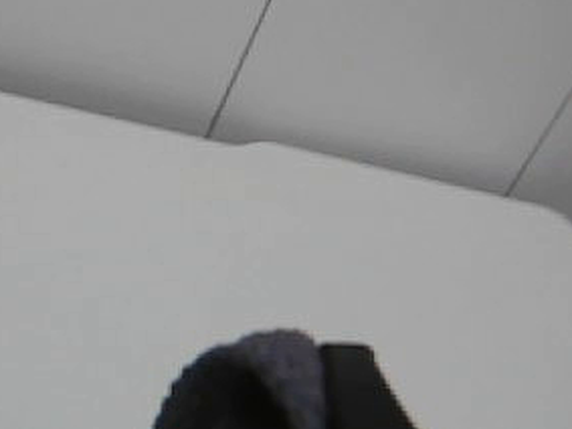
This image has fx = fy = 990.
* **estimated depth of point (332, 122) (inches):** 40.9
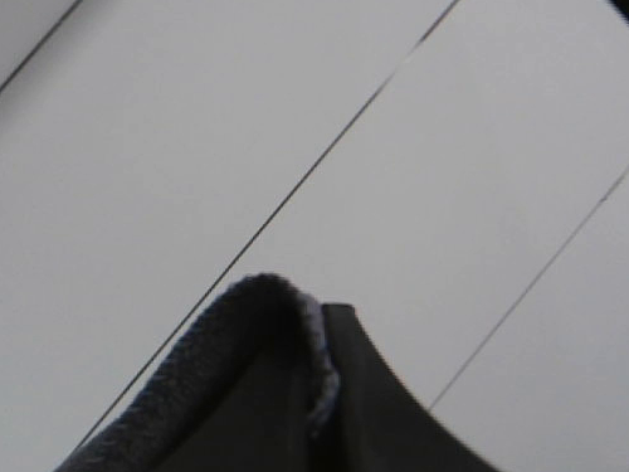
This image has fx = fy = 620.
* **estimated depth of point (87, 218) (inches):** 34.4
